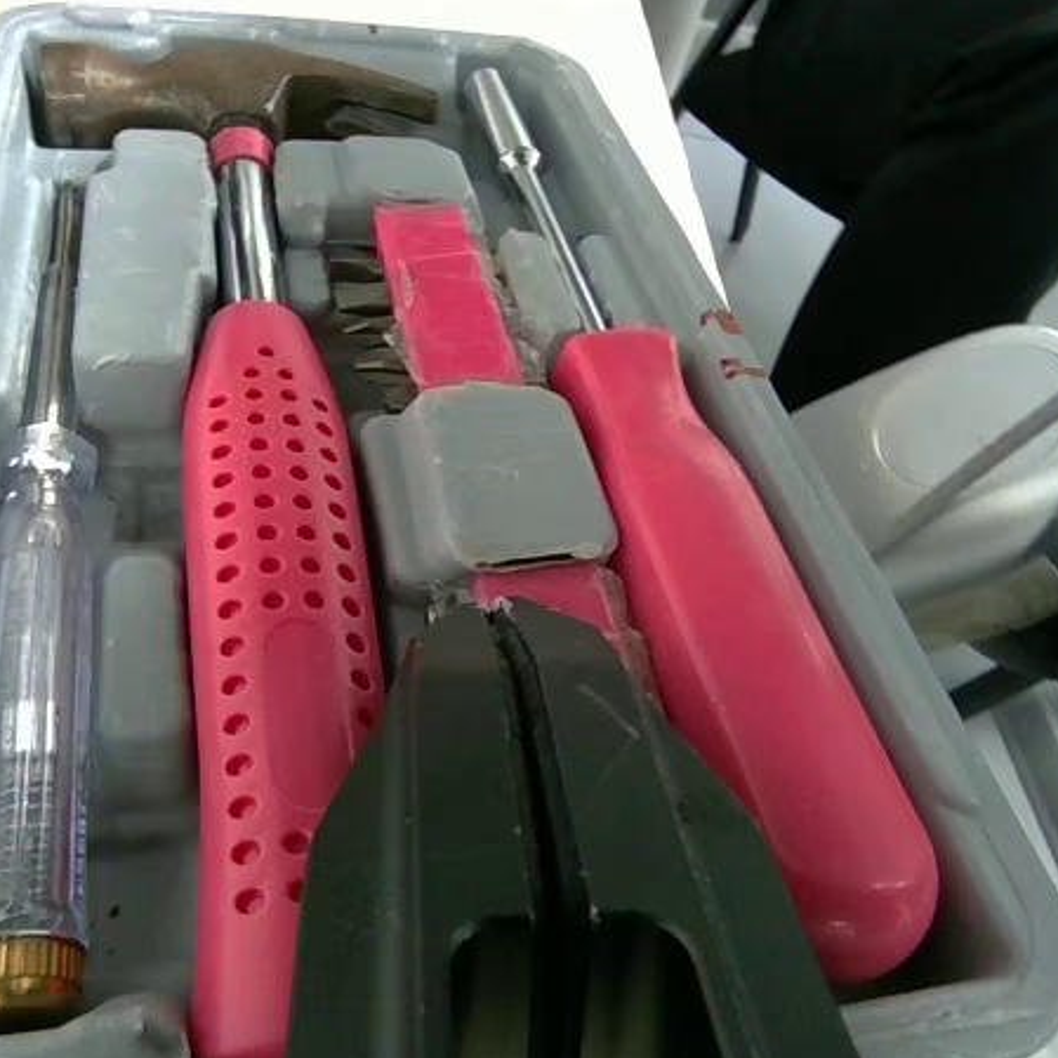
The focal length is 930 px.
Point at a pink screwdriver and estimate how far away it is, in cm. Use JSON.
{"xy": [726, 613], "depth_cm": 10.0}
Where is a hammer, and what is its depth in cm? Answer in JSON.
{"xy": [267, 517], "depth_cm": 10.4}
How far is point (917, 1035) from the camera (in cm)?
8.0
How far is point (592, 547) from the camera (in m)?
0.108
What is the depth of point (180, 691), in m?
0.098
